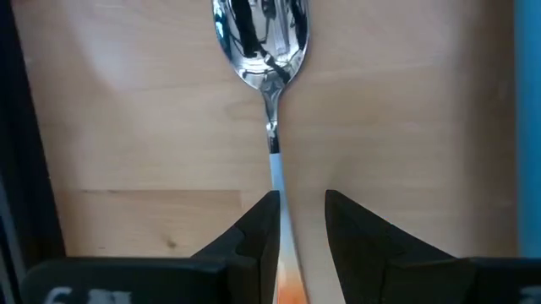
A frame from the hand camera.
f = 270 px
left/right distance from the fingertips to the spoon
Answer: left: 1.4 centimetres
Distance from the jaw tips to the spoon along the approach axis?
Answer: 2.1 centimetres
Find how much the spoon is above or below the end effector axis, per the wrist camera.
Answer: up: 6.6 centimetres
